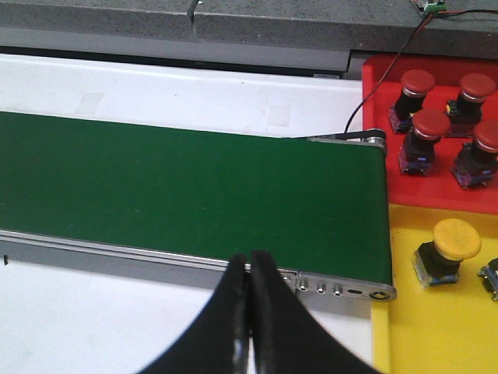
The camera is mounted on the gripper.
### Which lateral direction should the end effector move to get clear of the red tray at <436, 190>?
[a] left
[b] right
a

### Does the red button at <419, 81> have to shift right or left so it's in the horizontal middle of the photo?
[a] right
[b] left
b

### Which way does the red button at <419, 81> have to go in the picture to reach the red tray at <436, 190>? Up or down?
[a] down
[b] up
a

